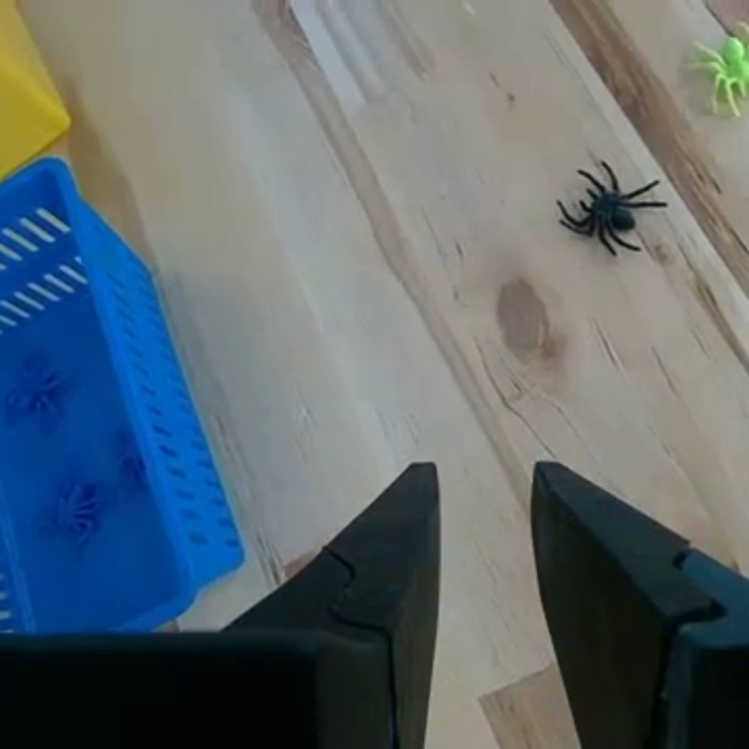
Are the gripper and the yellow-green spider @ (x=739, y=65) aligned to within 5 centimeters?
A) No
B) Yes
A
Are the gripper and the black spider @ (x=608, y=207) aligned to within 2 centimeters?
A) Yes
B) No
B
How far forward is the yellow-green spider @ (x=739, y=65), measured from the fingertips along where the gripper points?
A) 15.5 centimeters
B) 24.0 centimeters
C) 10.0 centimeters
A
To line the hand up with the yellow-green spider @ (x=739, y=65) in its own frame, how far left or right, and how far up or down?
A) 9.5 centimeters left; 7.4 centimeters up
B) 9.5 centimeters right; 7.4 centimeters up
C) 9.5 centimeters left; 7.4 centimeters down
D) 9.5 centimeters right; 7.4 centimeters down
B
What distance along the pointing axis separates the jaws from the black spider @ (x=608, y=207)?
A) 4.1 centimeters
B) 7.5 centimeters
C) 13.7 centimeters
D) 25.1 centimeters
C
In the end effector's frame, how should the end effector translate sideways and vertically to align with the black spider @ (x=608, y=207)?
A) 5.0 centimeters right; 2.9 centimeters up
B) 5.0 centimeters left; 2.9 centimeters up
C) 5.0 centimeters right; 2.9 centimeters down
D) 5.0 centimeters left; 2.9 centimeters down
A
